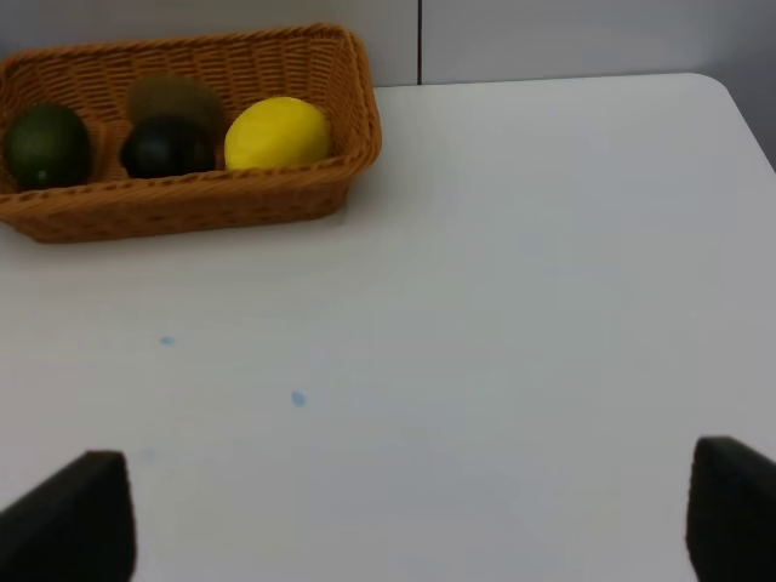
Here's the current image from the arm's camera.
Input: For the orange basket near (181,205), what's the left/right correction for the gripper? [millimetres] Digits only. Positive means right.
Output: -145
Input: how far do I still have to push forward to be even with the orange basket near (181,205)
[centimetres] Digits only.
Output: 39.4
